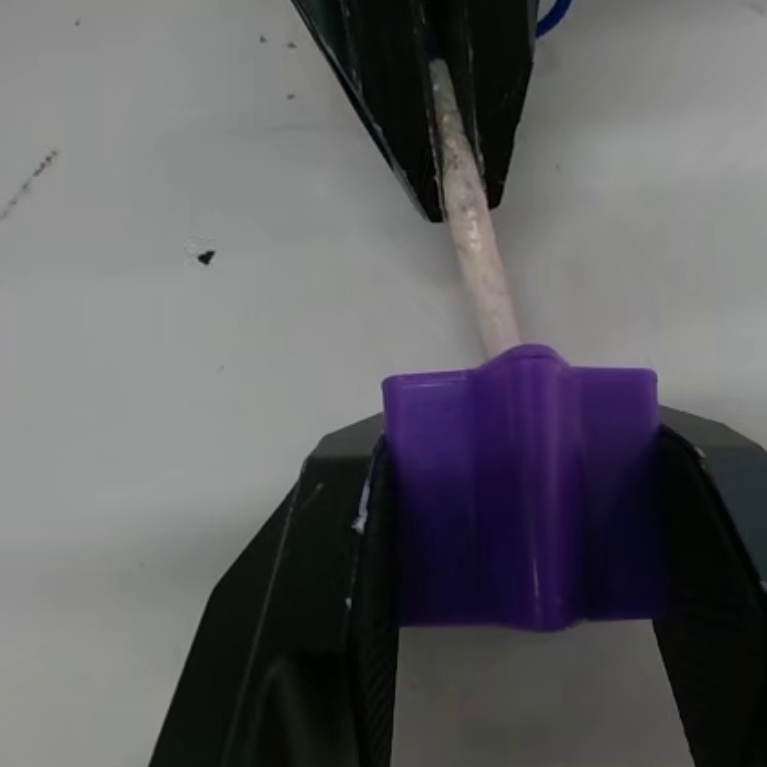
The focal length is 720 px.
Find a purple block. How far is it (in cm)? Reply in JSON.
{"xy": [521, 492], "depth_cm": 7.4}
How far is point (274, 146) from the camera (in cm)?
11.5
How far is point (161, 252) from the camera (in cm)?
11.1
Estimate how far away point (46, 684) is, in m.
0.092
